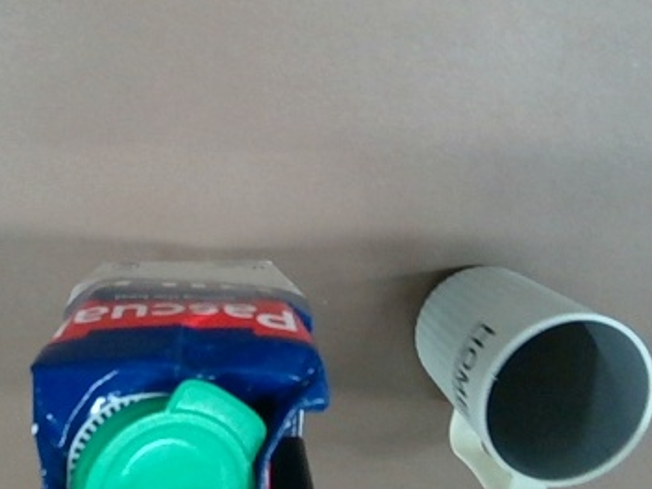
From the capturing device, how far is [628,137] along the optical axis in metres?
0.41

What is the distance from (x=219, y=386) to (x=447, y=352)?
0.26m

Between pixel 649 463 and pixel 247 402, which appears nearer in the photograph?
pixel 247 402

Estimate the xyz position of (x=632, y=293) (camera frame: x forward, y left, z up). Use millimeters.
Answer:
(438, -174, -28)

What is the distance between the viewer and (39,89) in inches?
13.60

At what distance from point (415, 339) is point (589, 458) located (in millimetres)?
106

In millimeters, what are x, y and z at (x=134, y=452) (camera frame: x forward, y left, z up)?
(112, 31, -33)

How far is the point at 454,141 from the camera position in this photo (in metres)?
0.40

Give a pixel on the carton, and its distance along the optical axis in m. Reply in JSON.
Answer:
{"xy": [178, 336], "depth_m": 0.128}

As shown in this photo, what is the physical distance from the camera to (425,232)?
0.40 meters

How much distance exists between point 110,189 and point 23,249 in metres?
0.06

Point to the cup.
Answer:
(541, 371)

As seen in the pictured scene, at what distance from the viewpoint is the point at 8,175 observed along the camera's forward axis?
13.84 inches

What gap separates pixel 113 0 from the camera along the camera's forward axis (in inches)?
13.54

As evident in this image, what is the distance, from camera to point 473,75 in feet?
1.28

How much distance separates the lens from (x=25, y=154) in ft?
1.15

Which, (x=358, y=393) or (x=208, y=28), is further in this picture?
(x=358, y=393)

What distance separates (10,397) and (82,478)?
300 millimetres

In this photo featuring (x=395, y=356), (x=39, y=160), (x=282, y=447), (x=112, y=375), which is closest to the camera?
(x=112, y=375)
